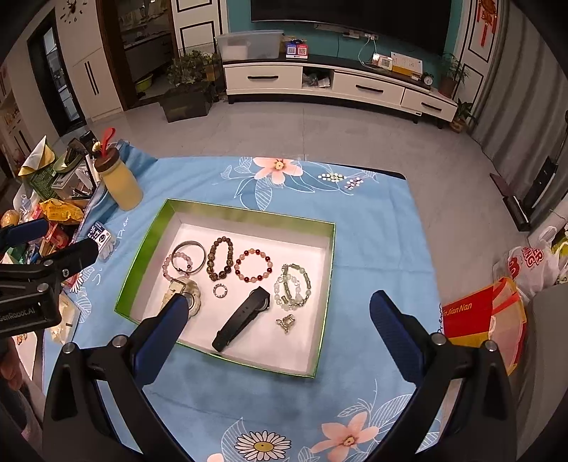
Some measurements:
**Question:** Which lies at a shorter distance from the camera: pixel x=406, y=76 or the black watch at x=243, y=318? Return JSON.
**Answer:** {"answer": "black watch at x=243, y=318"}

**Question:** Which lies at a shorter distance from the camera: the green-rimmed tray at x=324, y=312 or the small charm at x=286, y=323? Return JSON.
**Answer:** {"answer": "green-rimmed tray"}

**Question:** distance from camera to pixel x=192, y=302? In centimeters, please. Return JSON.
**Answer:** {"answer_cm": 29.3}

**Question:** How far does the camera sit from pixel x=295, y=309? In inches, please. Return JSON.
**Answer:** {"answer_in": 11.9}

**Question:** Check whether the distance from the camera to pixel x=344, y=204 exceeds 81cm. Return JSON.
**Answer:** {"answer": false}

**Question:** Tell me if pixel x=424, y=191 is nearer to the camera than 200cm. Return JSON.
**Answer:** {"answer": true}

